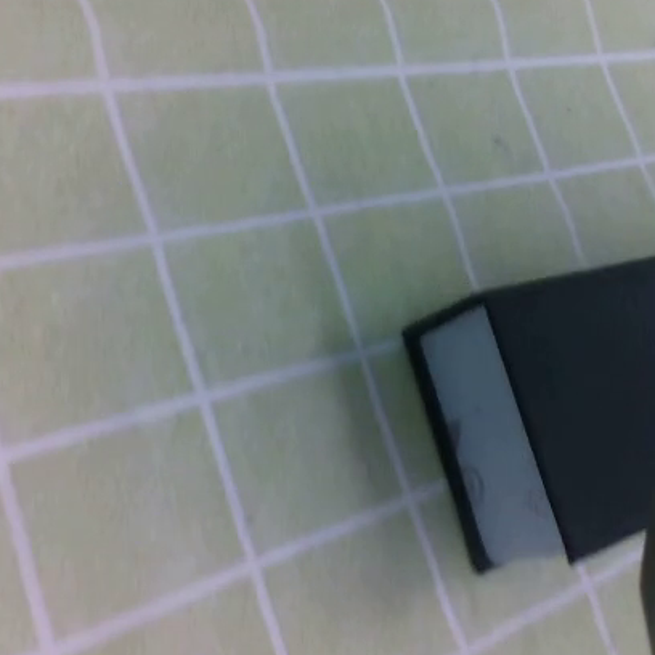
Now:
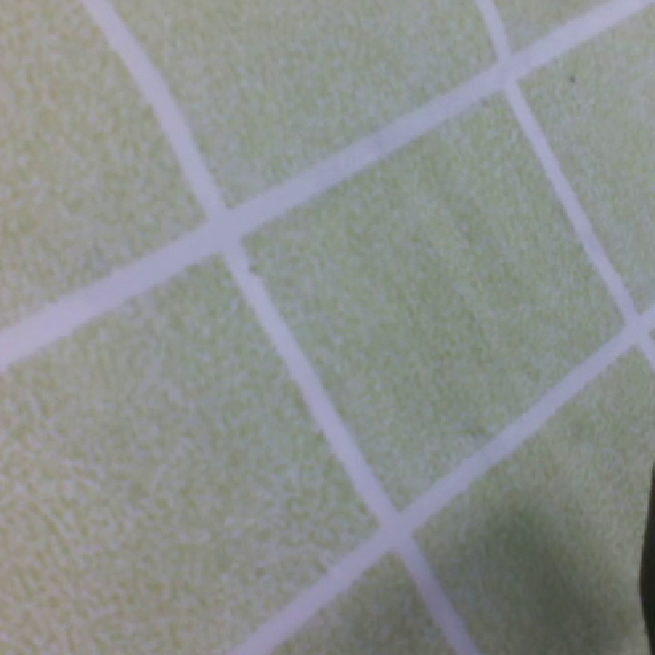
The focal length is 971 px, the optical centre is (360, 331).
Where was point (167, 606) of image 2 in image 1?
[208, 189]
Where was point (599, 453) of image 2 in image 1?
[400, 227]
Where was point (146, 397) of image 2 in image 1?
[217, 119]
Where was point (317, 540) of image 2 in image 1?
[269, 197]
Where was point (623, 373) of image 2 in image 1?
[419, 203]
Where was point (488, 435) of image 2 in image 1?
[350, 195]
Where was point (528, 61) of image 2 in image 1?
[400, 70]
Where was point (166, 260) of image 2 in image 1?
[234, 79]
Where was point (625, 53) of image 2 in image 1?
[448, 84]
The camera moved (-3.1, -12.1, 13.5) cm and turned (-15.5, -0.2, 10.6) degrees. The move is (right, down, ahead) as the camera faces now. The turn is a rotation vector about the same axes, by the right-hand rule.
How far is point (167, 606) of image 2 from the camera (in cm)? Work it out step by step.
In image 1: (208, 189)
Lens distortion: small
Corrected for the turn = (208, 189) rotated by (15.5, 0.2, -10.6) degrees = (149, -62)
Shift in y = -62 − 606 = -668 px
Pixels from centre = -62 − 331 = -393 px
Depth = (focal length × move down − pixels from centre × move ahead) ÷ shift = (971 × (-12.1) − (-393) × 13.5) ÷ (-668) = (-11749.1 − (-5305.5)) ÷ (-668) = -6443.6 ÷ (-668) = 9.6 cm
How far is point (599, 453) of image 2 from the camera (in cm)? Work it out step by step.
In image 1: (400, 227)
Lens distortion: small
Corrected for the turn = (400, 227) rotated by (15.5, 0.2, -10.6) degrees = (360, -59)
Shift in y = -59 − 453 = -512 px
Pixels from centre = -59 − 331 = -390 px
Depth = (focal length × move down − pixels from centre × move ahead) ÷ shift = (971 × (-12.1) − (-390) × 13.5) ÷ (-512) = (-11749.1 − (-5265)) ÷ (-512) = -6484.1 ÷ (-512) = 12.7 cm
